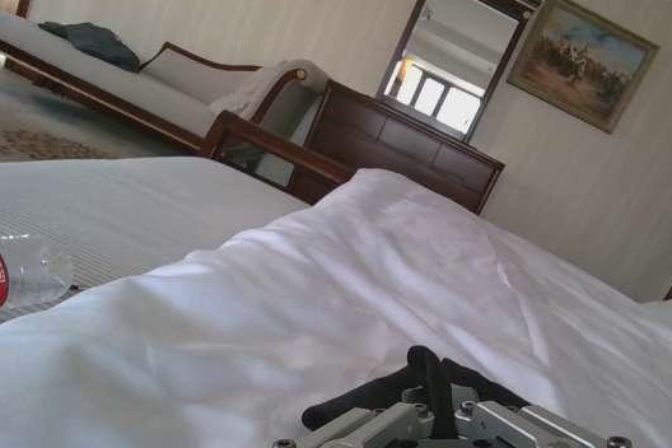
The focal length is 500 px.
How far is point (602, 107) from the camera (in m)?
3.345
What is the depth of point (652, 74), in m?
3.288
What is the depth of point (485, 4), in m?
3.188
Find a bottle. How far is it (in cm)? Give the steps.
Pixel: (33, 269)
Edges: (35, 236), (35, 303)
Apparent size = 303 - 236 = 67 px
Physical size ≈ 6.2 cm
Depth = focal length × physical size / apparent size = 500 × 6.2 / 67 = 46.3 cm
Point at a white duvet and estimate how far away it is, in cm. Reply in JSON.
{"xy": [147, 392], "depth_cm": 18.6}
